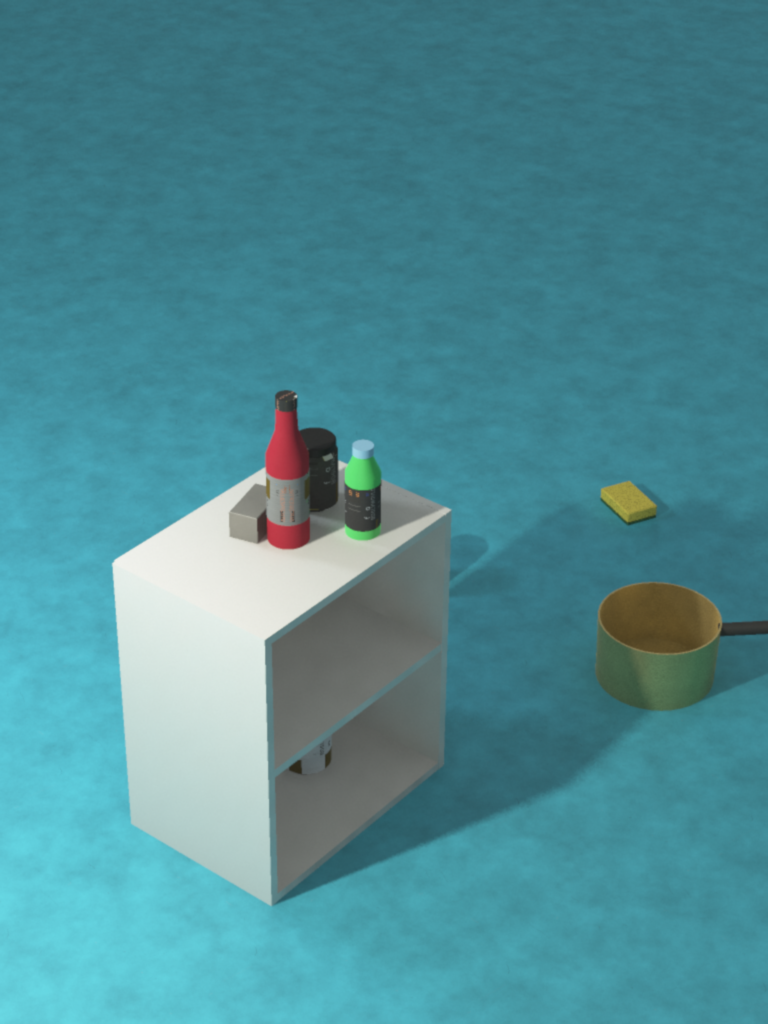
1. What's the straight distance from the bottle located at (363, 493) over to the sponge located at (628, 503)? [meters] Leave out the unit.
1.06
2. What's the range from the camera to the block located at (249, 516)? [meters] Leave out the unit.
3.03
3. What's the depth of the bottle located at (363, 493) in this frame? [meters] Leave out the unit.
3.02
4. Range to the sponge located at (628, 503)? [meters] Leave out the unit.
3.97
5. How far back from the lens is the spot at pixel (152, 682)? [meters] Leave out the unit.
3.07
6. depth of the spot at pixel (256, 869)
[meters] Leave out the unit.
3.11
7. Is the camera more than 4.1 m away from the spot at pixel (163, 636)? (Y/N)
N
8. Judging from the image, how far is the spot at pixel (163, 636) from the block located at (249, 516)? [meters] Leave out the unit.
0.20
